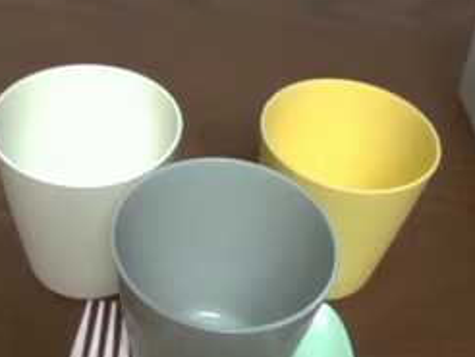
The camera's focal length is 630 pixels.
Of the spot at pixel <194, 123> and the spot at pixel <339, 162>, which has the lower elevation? the spot at pixel <194, 123>
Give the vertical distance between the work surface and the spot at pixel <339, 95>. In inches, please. 3.1 in
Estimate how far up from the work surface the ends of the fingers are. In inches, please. 6.1 in
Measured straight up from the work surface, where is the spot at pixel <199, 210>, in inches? 2.5 in
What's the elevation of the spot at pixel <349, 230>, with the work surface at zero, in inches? 2.2 in
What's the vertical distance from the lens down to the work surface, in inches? 9.5 in
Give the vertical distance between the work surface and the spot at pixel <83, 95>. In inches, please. 2.8 in
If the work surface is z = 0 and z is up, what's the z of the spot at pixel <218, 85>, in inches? 0.0 in
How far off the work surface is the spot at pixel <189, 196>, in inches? 2.8 in
